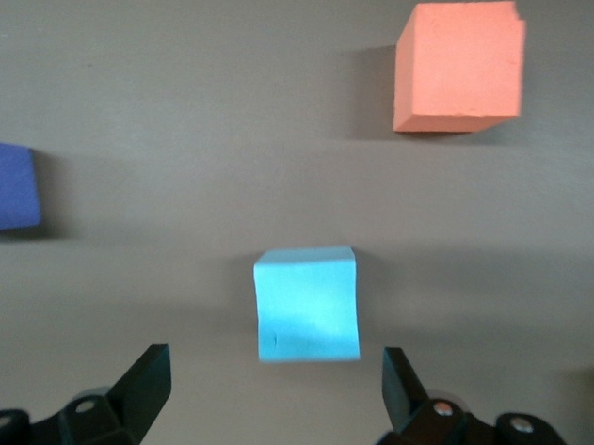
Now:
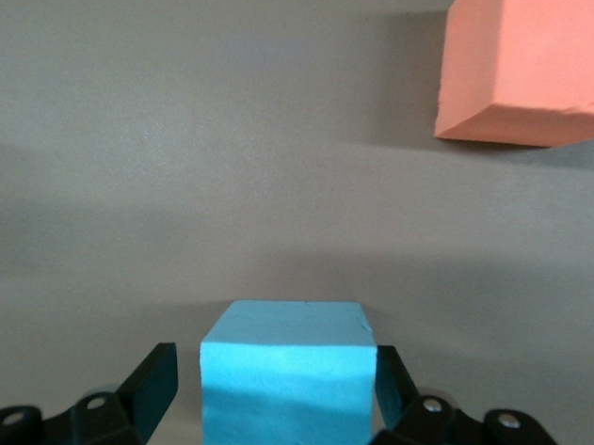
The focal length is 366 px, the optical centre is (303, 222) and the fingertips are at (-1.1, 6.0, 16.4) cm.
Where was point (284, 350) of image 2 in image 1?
[302, 267]
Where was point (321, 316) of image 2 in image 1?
[325, 253]
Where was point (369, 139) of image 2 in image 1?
[349, 136]
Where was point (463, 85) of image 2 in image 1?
[403, 98]
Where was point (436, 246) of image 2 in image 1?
[400, 205]
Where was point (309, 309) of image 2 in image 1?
[317, 250]
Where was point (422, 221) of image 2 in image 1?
[389, 188]
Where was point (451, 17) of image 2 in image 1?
[397, 50]
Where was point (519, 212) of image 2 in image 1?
[453, 177]
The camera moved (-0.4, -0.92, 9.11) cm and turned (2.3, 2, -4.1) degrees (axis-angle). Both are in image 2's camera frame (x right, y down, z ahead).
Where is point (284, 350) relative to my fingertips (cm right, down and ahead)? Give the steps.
In image 1: (302, 267)
Lens distortion: small
Without the rotation = (302, 267) rotated by (-2.3, -2, 4.1) degrees = (285, 281)
Disparity in y = 281 - 350 = -69 px
Pixels from centre = 281 - 222 = 59 px
Depth = (focal length * move down - pixels from centre * move ahead) / disparity = (366 * (-0.92) - 59 * 9.11) / (-69) = (-336.72 - 537.49) / (-69) = -874.21 / (-69) = 12.7 cm
Right of the camera = (x - centre x) * depth / focal length = (284 - 303) * 12.7 / 366 = -0.7 cm
Down from the camera = (y - centre y) * depth / focal length = (350 - 222) * 12.7 / 366 = 4.4 cm
Offset = (right, down, depth) - fingertips = (-0.7, 4.4, 12.7) - (-1.1, 6.0, 16.4) = (0.4, -1.6, -3.7) cm
Between the fingers? no
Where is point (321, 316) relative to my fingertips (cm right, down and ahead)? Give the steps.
In image 1: (325, 253)
Lens distortion: small
Without the rotation = (325, 253) rotated by (-2.3, -2, 4.1) degrees = (309, 269)
Disparity in y = 269 - 316 = -47 px
Pixels from centre = 269 - 222 = 47 px
Depth = (focal length * move down - pixels from centre * move ahead) / disparity = (366 * (-0.92) - 47 * 9.11) / (-47) = (-336.72 - 428.17) / (-47) = -764.89 / (-47) = 16.3 cm
Right of the camera = (x - centre x) * depth / focal length = (321 - 303) * 16.3 / 366 = 0.8 cm
Down from the camera = (y - centre y) * depth / focal length = (316 - 222) * 16.3 / 366 = 4.2 cm
Offset = (right, down, depth) - fingertips = (0.8, 4.2, 16.3) - (-1.1, 6.0, 16.4) = (1.9, -1.8, -0.1) cm
Between the fingers? maybe
